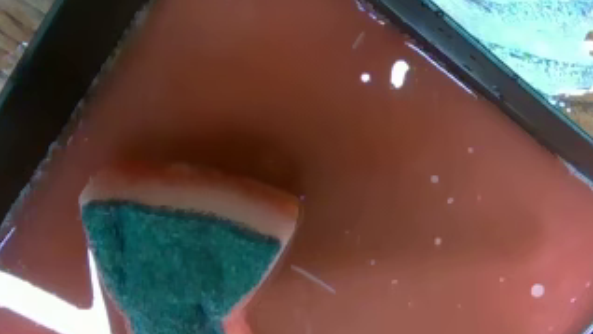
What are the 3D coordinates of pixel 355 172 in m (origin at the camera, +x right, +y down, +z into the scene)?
(0.018, 0.002, 0.180)

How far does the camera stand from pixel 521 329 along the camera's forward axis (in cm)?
19.5

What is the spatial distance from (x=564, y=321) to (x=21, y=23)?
0.609 feet

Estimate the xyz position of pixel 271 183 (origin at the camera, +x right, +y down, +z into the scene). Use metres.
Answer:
(-0.006, 0.005, 0.182)

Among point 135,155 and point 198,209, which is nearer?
point 198,209

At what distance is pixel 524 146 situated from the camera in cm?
17.7

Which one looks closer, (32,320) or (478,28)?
(478,28)

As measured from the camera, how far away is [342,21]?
168mm

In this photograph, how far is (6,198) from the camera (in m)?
0.177

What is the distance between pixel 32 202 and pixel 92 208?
0.106 ft

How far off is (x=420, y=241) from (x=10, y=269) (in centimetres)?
12.0

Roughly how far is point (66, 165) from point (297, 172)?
0.205ft

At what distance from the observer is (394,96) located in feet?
0.569

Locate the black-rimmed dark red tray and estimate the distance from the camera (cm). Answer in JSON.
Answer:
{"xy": [429, 273], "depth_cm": 19.0}

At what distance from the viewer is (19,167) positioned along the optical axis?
0.171 m

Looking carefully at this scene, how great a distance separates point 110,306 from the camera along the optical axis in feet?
0.636

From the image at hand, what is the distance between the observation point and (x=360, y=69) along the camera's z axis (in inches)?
6.75
